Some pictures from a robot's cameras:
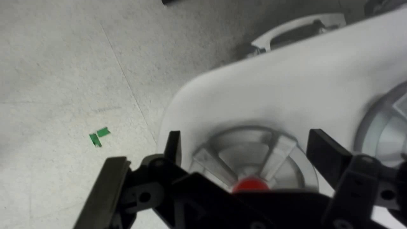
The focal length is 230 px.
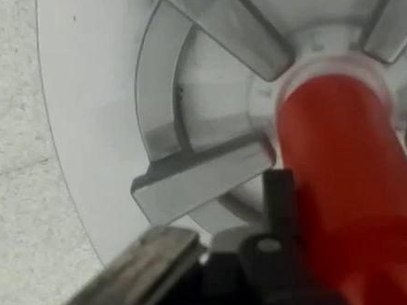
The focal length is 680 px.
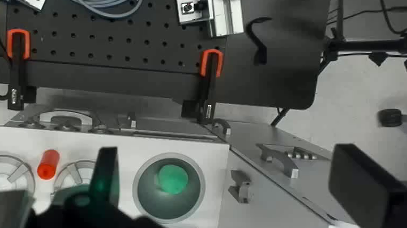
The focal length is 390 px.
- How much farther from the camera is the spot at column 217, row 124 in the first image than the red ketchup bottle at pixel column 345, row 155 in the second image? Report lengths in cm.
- 7.5 centimetres.
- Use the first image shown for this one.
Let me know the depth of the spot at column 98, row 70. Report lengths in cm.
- 71.3 centimetres.
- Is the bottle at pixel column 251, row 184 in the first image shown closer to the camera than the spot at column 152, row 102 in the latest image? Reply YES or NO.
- YES.
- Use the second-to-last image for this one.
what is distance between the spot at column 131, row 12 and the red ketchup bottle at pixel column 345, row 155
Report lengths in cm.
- 10.1 centimetres.
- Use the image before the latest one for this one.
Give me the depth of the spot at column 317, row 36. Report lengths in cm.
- 20.8 centimetres.
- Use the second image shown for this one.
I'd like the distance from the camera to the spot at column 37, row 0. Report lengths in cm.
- 23.2 centimetres.
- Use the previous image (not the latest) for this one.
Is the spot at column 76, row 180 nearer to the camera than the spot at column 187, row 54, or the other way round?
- The spot at column 187, row 54.
